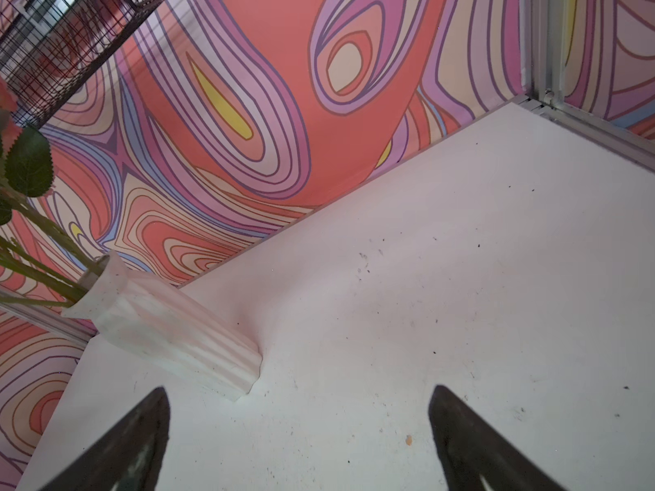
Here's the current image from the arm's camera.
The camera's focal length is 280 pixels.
(1) How much distance separates the camera from the vase at (172, 336)? Roughly is fine.
Solution: About 0.28 m.
(2) From the camera's viewpoint, is the spot at (221, 321) closer in than the spot at (209, 115)? Write 1 for yes and 0 for no.
Solution: 1
(3) Find the distance between the spot at (191, 165) and the vase at (172, 336). Roughly is fine.
Solution: About 0.34 m.
(4) Could you estimate how far the spot at (603, 392) is from the camera? Roughly is fine.
Solution: About 0.24 m.
(5) How far off is the spot at (118, 289) from whoever took this picture? Roughly is fine.
Solution: About 0.25 m.
